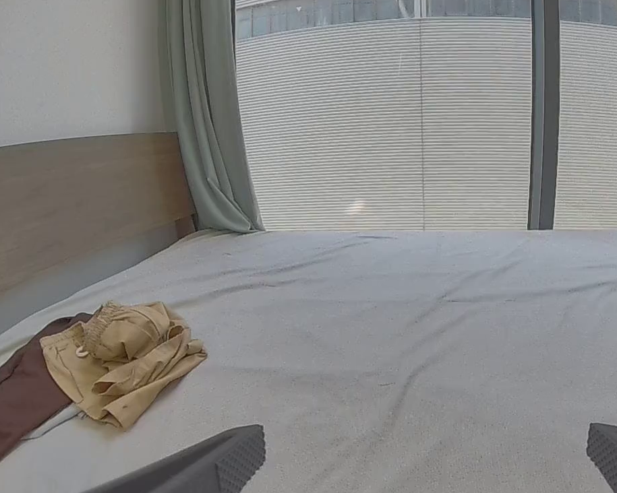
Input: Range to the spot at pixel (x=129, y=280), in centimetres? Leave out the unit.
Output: 116.1
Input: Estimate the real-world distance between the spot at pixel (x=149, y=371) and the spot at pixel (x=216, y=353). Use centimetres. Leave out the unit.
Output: 13.9
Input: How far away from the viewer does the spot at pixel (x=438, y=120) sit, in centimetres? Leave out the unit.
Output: 139.7
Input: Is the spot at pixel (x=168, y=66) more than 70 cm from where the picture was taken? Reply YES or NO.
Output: YES
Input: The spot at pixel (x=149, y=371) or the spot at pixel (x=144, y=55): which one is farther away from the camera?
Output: spot at pixel (x=144, y=55)
